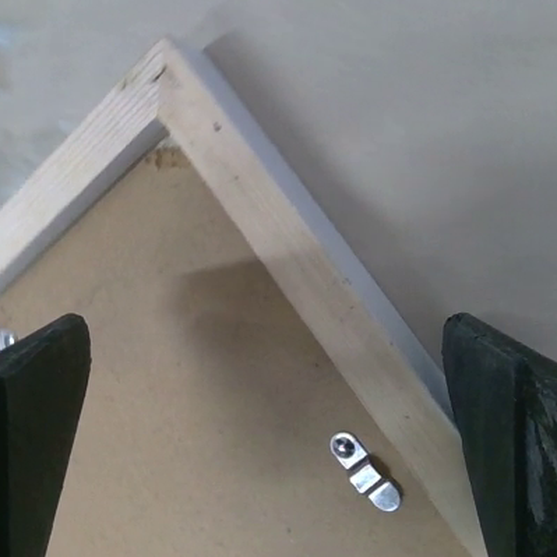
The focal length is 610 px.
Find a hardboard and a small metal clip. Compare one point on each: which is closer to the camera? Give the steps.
Hardboard: pixel (212, 503), depth ≈ 18.0 cm
Small metal clip: pixel (372, 485), depth ≈ 15.9 cm
Depths: 15.9 < 18.0
Answer: small metal clip
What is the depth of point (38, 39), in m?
0.185
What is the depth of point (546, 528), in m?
0.094
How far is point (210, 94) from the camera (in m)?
0.157
